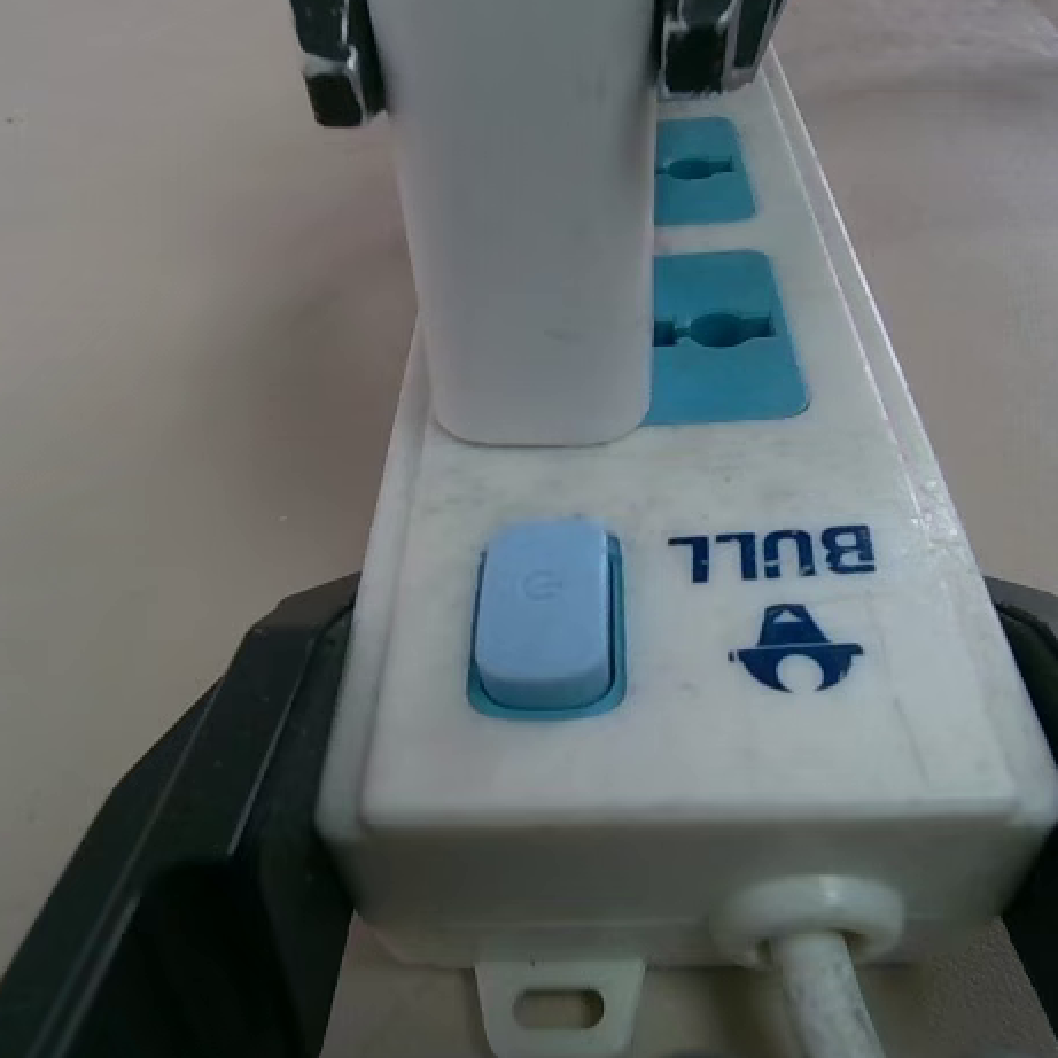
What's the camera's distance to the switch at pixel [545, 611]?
roughly 7.4 centimeters
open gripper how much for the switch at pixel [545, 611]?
roughly 1.1 centimeters
